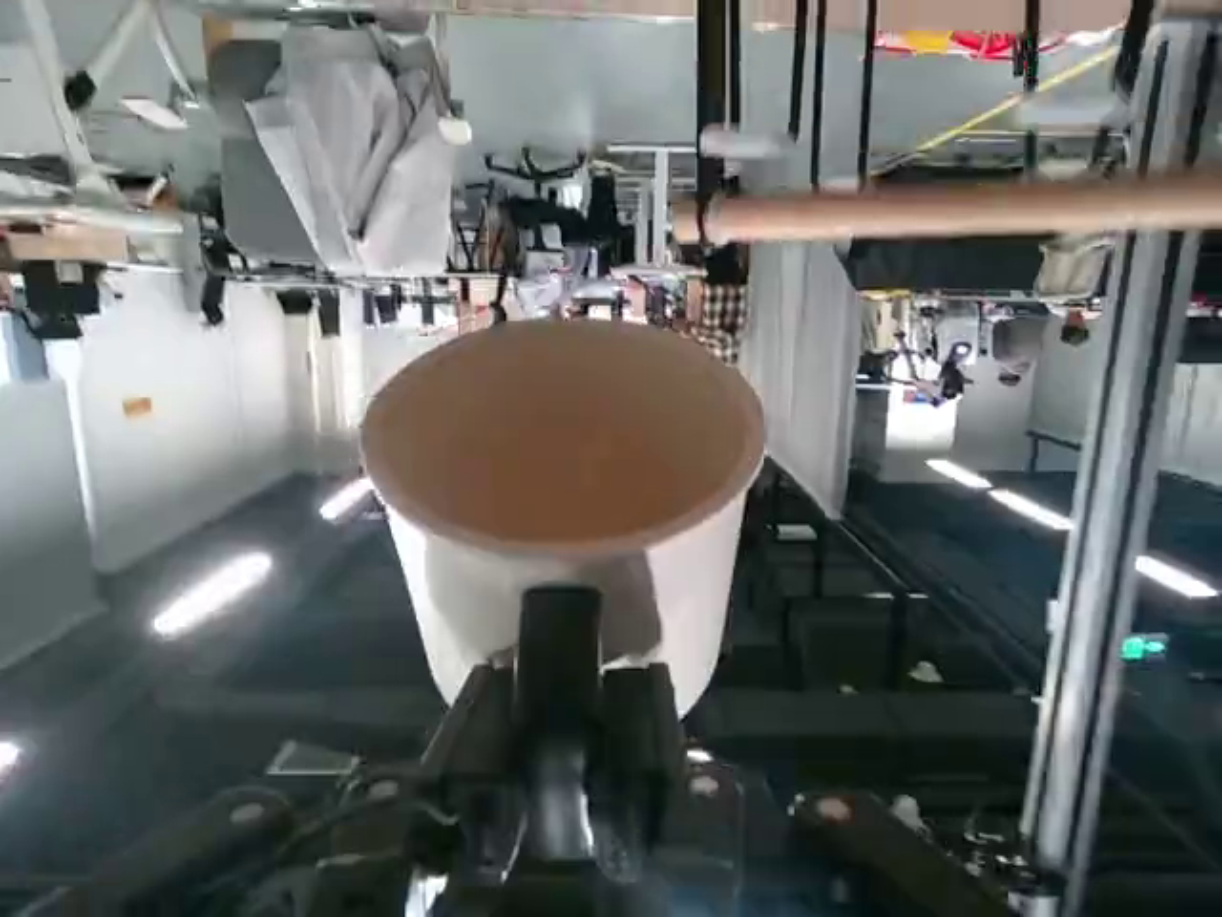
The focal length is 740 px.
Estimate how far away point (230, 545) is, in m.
6.215
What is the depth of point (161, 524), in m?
6.133
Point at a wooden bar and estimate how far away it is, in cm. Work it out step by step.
Position in the image: (955, 209)
Edge pixels: (962, 184), (964, 236)
Apparent size = sqrt((964 - 962)^2 + (236 - 184)^2) = 52 px
True size: about 1.4 cm
Depth = focal length * true size / apparent size = 740 * 1.4 / 52 = 19.9 cm
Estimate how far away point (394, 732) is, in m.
4.104
